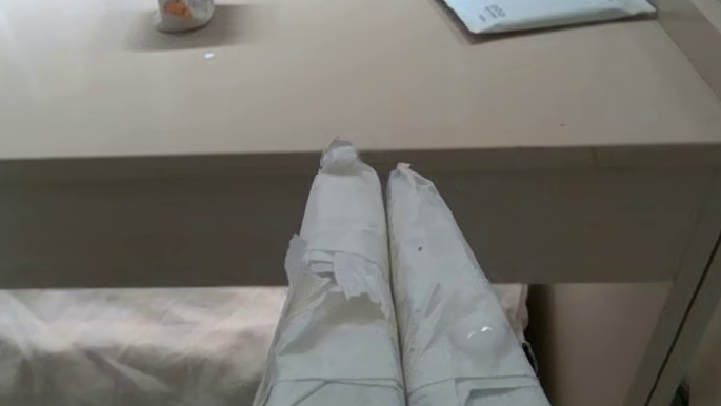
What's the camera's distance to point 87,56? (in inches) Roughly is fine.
17
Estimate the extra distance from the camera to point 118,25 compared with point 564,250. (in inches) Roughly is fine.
3
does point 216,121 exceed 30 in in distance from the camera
no
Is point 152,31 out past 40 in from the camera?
no
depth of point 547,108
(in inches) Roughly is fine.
14
